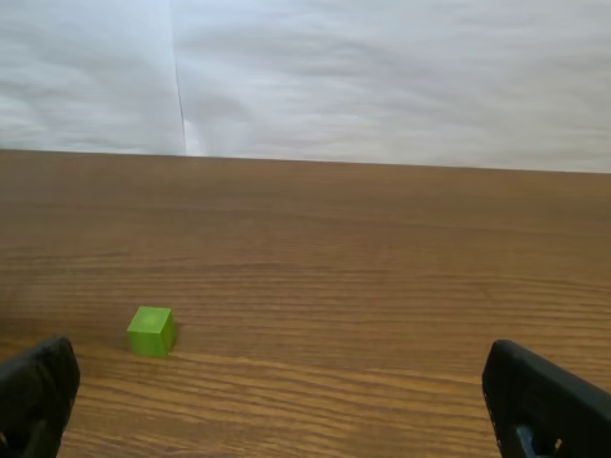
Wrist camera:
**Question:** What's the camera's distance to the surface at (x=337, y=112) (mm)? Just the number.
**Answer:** 606

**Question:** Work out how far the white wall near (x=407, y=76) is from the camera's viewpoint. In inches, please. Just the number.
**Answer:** 22.7

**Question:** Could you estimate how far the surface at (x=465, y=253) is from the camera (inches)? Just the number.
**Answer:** 17.5

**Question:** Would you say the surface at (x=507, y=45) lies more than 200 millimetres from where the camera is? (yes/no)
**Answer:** Yes

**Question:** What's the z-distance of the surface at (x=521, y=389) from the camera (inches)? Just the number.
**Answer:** 3.4

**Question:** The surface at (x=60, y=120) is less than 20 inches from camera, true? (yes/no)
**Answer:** No

